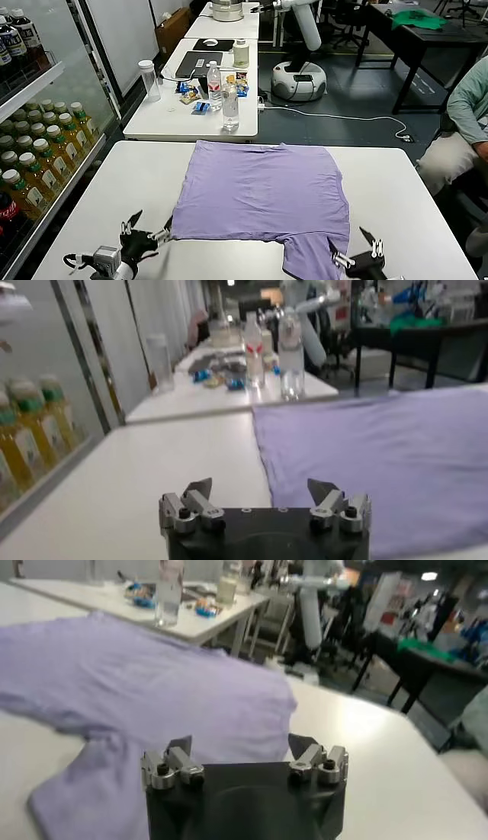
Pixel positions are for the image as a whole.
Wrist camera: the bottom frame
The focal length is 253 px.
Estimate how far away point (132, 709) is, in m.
0.31
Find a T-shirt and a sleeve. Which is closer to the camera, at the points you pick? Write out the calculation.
T-shirt: at (146, 683), depth ~ 36.5 cm
Sleeve: at (85, 789), depth ~ 21.4 cm
Compare the depths: 21.4 < 36.5
Closer: sleeve
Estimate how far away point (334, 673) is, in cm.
269.0
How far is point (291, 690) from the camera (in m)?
0.44
